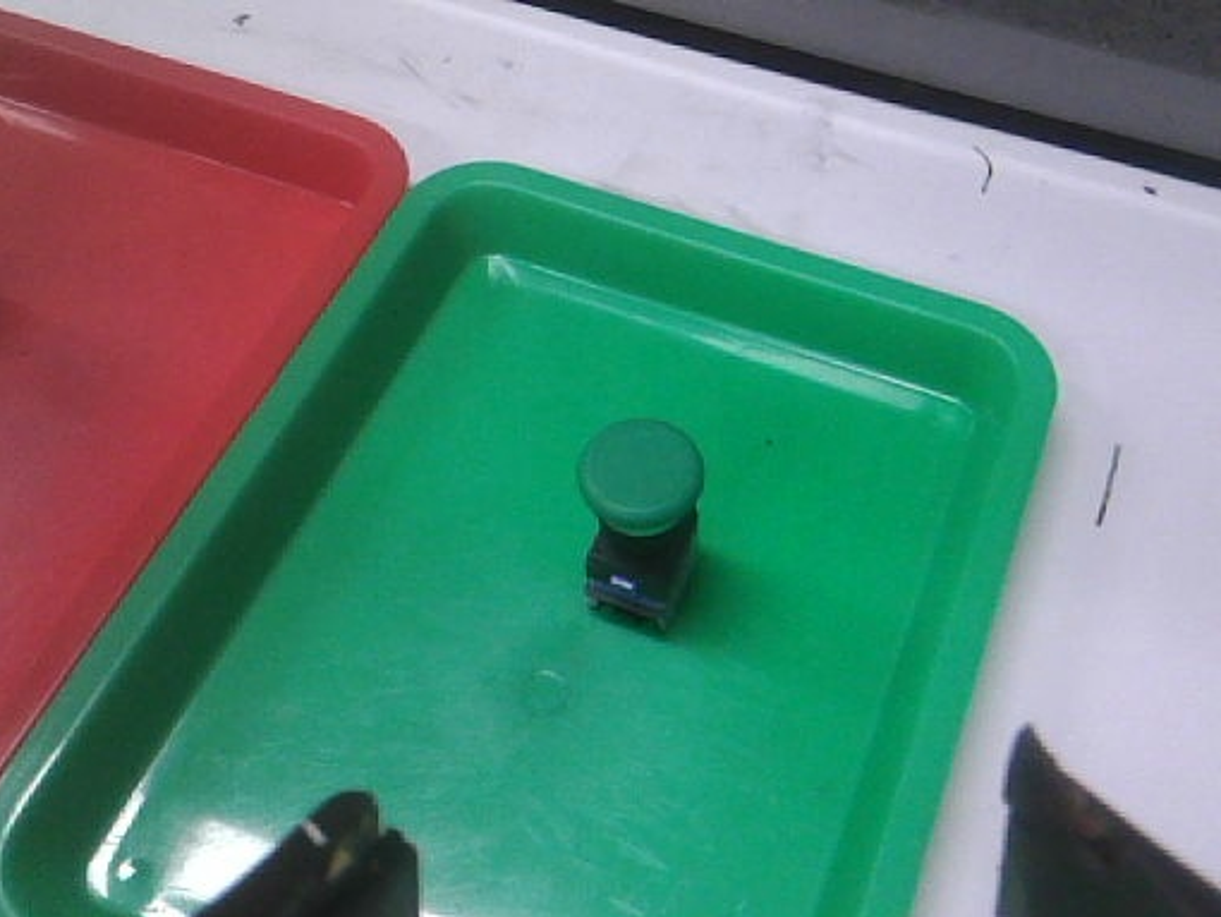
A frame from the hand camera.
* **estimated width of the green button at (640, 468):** 0.036 m
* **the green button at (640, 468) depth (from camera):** 0.347 m
